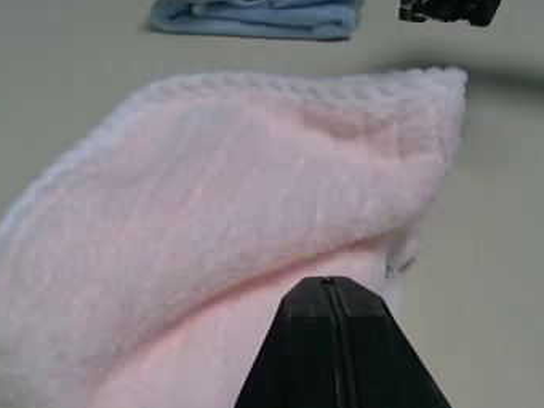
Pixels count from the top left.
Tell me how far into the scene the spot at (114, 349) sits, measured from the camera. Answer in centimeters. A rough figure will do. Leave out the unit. 17
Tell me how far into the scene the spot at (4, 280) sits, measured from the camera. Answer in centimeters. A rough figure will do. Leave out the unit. 17
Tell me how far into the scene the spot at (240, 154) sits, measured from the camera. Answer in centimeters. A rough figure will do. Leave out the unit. 22
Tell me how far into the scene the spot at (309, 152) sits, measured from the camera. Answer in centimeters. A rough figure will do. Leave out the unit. 22
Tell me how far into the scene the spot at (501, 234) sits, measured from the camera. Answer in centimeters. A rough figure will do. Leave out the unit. 29
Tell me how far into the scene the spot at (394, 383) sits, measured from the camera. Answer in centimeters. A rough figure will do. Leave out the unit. 8
